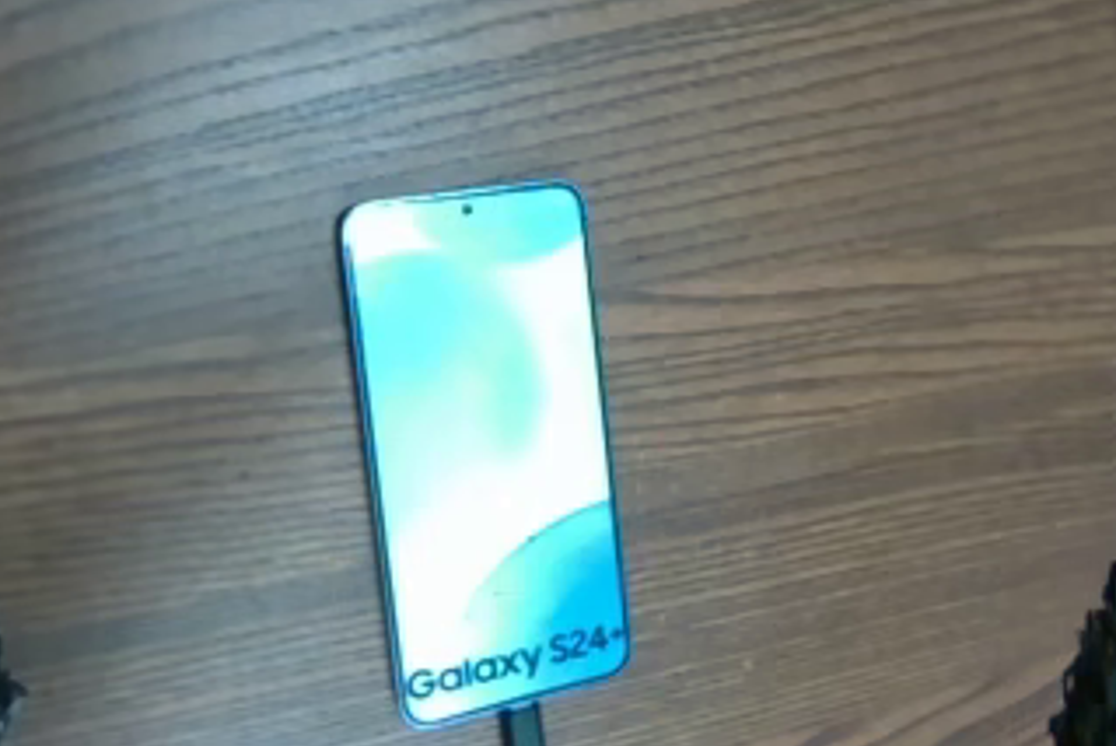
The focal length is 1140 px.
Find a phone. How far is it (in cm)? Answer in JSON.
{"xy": [470, 257], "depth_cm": 33.8}
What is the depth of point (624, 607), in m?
0.359
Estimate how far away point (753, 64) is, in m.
0.381
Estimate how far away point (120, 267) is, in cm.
31.2
